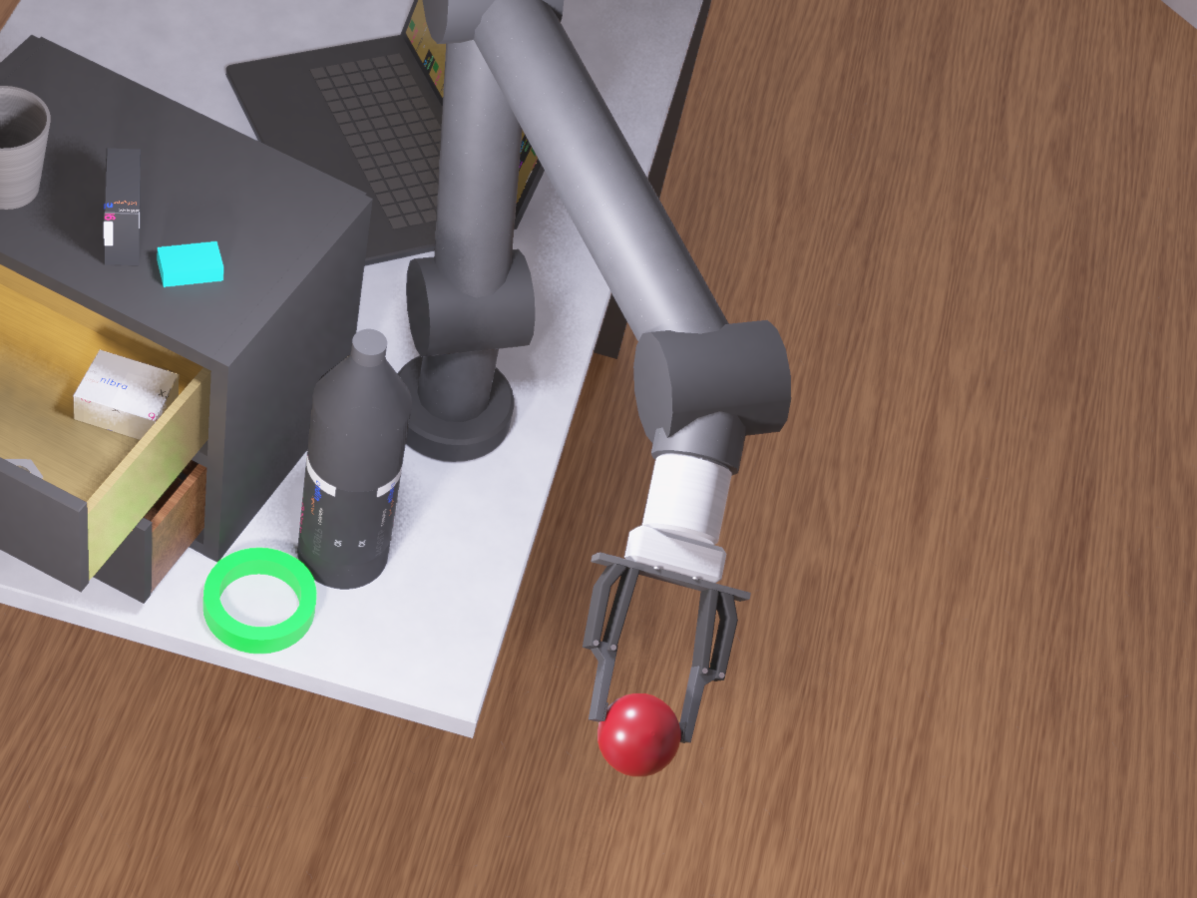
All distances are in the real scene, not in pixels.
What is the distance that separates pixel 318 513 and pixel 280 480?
5.99 inches

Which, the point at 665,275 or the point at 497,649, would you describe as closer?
the point at 665,275

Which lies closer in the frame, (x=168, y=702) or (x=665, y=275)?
(x=665, y=275)

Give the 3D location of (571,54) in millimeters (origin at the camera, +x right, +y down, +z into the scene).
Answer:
(-23, -338, 1888)

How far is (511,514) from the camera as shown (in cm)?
220.2

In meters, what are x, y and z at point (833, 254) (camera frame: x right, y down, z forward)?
(0.379, -0.313, 3.557)

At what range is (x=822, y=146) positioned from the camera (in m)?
3.716

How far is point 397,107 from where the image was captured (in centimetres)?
252.4

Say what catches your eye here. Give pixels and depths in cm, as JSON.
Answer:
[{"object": "bottle", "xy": [353, 466], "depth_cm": 196.5}, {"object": "block", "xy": [190, 263], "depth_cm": 192.9}]

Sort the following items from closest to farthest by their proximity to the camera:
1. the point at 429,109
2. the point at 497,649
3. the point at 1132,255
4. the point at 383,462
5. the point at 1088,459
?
the point at 383,462, the point at 497,649, the point at 429,109, the point at 1088,459, the point at 1132,255

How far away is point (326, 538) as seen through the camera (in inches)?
80.89

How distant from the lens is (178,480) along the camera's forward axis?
2.136 m

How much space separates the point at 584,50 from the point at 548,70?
2.632 ft

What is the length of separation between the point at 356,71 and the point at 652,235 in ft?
2.723

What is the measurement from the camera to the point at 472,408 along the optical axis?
221.0 centimetres

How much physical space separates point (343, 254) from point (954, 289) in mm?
1722

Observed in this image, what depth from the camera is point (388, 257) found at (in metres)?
2.382

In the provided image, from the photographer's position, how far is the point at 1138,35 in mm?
4047
